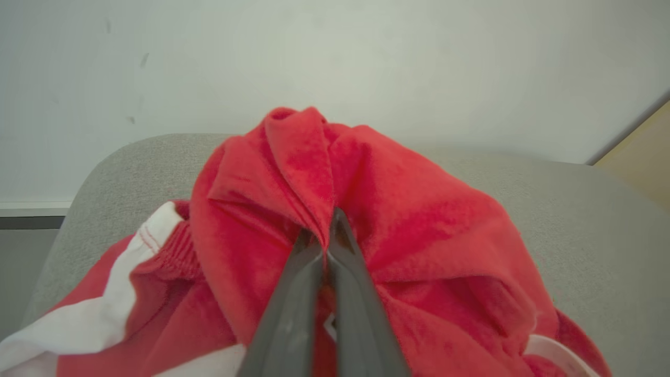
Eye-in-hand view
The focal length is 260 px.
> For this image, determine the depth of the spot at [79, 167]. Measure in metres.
0.380
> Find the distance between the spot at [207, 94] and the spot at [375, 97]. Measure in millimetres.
237
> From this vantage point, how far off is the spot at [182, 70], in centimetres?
30.9
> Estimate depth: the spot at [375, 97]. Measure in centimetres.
38.3
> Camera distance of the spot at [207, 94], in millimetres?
337
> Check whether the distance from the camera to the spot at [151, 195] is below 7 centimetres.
No.
